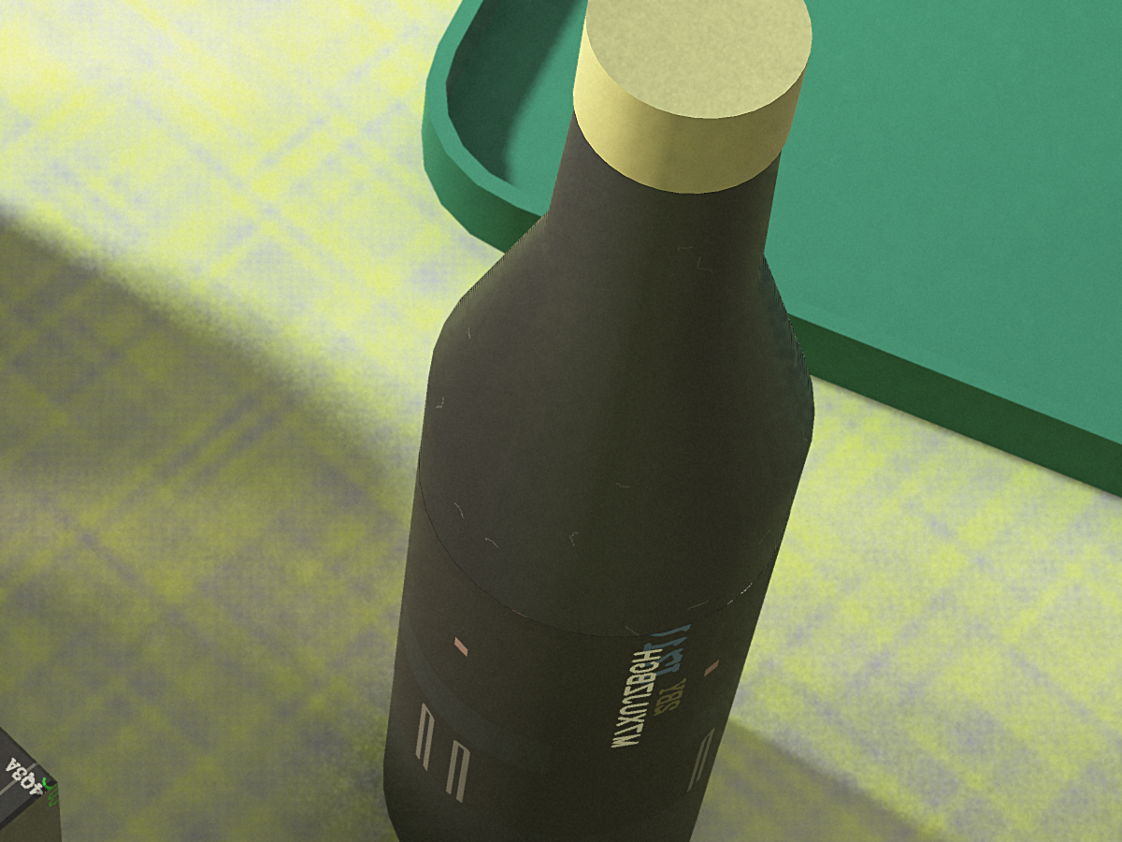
Query: Looking at this photo, is point (466, 505) or point (264, 221) farther from where the picture was taken? Return JSON.
Result: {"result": "point (264, 221)"}
Query: Estimate the camera's range to the bottle at (609, 454). In centimetres, please. Return JSON.
Result: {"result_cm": 50.9}
Query: Estimate depth: point (728, 268). In centimetres, please. Return JSON.
Result: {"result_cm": 48.5}
Query: Need depth of point (720, 568) from the camera. In centimetres, please. Return JSON.
Result: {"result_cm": 53.2}
Query: Of the two, point (509, 192) and point (661, 509), which is closest to the camera? Return JSON.
Result: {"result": "point (661, 509)"}
Query: Where along the depth axis is point (412, 470), counting from the camera? In centimetres, please. Return JSON.
Result: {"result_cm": 68.7}
Query: Point (466, 505) is how far from the bottle at (609, 454)? In centimetres, please. Return JSON.
Result: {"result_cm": 3.1}
